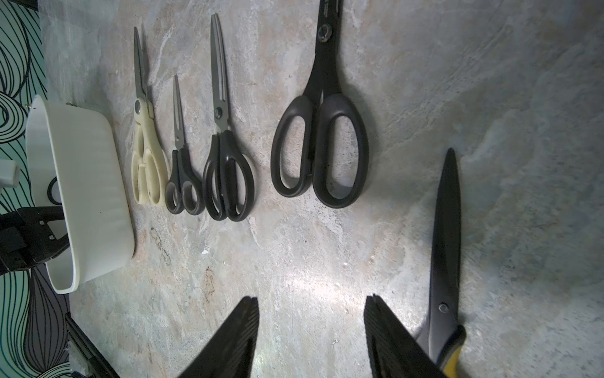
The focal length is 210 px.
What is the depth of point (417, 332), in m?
0.125
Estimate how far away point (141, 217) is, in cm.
29.8
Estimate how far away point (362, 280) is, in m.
0.139
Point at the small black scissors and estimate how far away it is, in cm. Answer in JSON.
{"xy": [183, 183], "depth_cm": 22.0}
